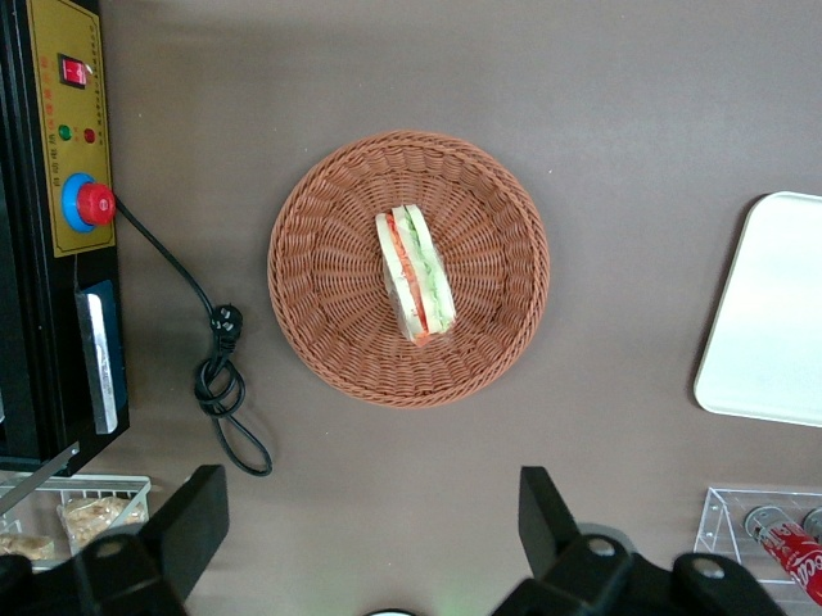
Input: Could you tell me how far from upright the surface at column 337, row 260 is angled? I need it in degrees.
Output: 86 deg
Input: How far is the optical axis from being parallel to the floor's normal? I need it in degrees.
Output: 14 deg
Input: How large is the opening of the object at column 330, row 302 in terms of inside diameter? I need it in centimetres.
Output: 27.4 cm
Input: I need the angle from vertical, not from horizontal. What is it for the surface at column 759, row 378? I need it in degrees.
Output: 90 deg
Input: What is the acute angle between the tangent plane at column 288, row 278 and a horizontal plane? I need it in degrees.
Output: 58 deg
